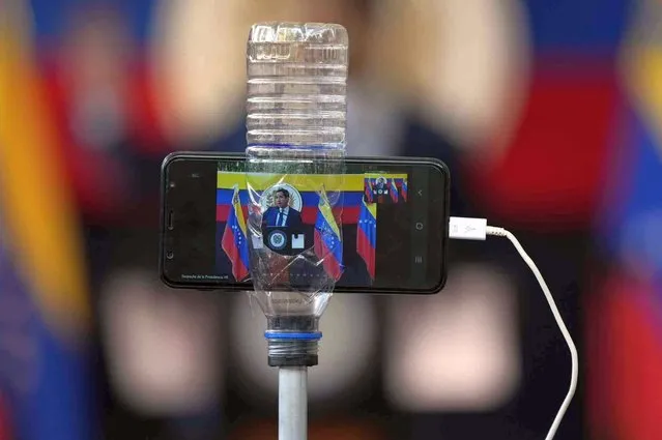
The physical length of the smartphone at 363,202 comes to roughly 0.158 m.
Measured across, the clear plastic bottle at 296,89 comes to 0.054 m.
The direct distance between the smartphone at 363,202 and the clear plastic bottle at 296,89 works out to 0.072 m.
